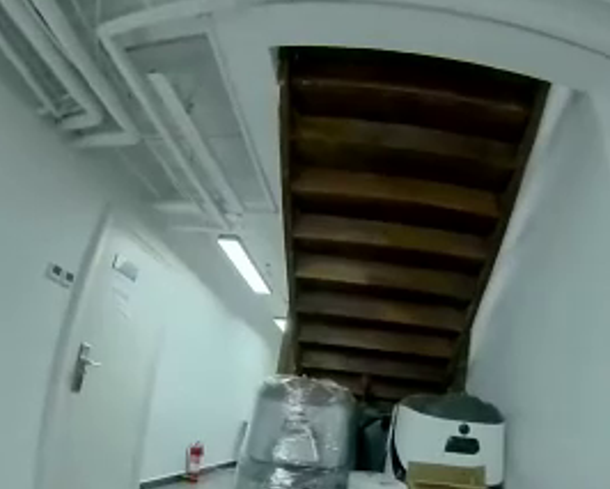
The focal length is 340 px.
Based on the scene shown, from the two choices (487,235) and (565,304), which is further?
(487,235)

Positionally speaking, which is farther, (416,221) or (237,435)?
(237,435)

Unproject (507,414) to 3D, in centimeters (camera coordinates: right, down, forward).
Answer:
(107.5, 85.9, 147.2)

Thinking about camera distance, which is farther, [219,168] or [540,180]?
[219,168]

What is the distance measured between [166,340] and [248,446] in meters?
1.973

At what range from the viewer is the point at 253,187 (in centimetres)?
284.2

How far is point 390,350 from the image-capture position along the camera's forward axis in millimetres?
2366

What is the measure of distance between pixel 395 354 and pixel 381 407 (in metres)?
0.439

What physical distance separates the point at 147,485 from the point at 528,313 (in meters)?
3.375

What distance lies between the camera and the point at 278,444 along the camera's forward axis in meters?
1.405

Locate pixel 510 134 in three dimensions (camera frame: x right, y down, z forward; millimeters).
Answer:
(1006, -627, 1645)

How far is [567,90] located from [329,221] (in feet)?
4.827

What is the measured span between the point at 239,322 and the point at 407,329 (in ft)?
9.893

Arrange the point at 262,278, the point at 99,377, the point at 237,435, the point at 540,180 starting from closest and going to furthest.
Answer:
the point at 540,180 → the point at 99,377 → the point at 262,278 → the point at 237,435

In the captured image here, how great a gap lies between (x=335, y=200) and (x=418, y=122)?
613 mm

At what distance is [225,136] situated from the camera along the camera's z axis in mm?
2439

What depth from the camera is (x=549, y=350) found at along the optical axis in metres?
1.232

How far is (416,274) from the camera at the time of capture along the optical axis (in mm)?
2125

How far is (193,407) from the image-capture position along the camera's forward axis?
139.43 inches

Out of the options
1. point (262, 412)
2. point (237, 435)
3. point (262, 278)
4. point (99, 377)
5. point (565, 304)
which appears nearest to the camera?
point (565, 304)

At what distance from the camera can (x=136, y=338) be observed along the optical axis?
275.9 cm

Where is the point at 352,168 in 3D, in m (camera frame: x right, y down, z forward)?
(0.251, -0.426, 1.994)

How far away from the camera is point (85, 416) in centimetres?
211.5
